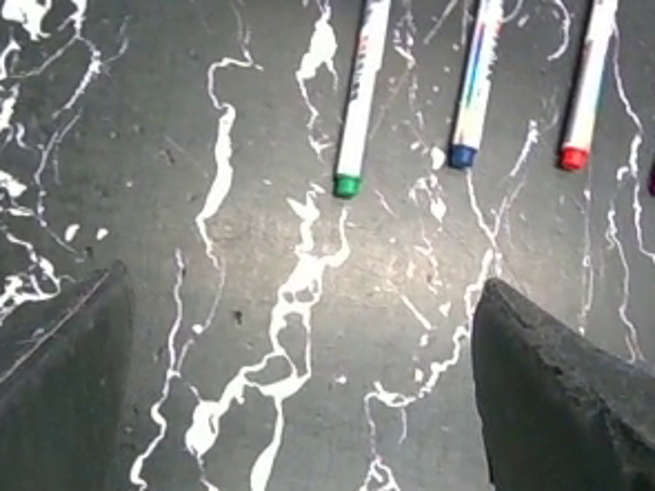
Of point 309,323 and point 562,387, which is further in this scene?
point 309,323

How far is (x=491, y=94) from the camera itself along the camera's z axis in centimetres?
38.1

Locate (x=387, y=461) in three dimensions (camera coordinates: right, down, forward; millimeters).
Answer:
(24, 85, 353)

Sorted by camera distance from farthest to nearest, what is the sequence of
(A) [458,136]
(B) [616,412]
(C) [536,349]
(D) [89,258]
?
(A) [458,136], (D) [89,258], (C) [536,349], (B) [616,412]

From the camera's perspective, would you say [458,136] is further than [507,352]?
Yes

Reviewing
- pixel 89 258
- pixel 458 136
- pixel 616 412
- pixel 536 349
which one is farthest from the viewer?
pixel 458 136

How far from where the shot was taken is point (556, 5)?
0.392m

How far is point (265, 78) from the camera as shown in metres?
0.363

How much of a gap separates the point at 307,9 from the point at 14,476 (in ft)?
0.990

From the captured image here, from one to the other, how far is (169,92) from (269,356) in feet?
0.377

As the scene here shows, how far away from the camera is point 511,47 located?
0.386 metres

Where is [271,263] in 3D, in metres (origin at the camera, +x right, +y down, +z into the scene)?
(-0.023, 0.007, 0.354)

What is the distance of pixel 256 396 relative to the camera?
1.138ft

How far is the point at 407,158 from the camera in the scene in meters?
0.370

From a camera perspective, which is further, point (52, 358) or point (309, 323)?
point (309, 323)

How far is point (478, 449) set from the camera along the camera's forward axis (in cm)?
36.1

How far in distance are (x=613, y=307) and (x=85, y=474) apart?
302 millimetres

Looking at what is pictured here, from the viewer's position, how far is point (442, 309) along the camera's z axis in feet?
1.198

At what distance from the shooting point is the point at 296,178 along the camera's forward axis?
0.360 meters

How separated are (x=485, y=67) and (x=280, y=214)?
0.108 metres

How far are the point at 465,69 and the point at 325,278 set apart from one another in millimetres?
109

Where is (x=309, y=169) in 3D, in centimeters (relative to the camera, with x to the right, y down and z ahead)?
(-0.7, -3.2, 36.2)
